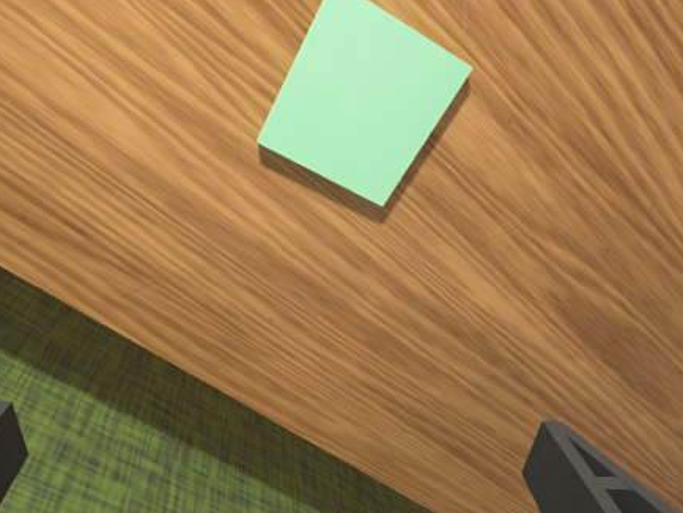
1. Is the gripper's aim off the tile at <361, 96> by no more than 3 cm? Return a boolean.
False
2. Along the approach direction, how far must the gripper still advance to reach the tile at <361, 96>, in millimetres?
~170 mm.
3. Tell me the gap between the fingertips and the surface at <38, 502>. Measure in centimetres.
~30.6 cm.
